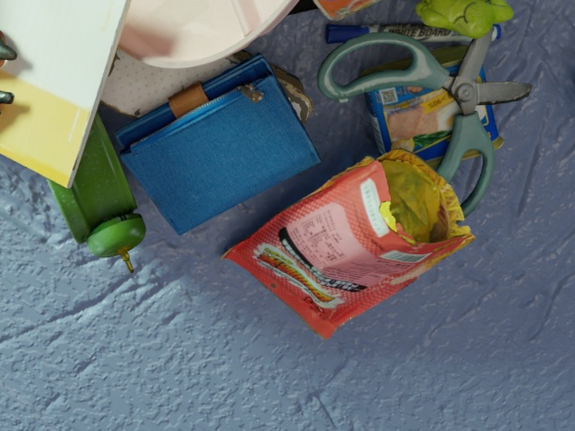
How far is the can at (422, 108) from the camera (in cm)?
75.0
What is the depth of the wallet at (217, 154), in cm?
69.7
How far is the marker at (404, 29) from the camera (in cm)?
75.2
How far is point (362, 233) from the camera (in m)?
0.701
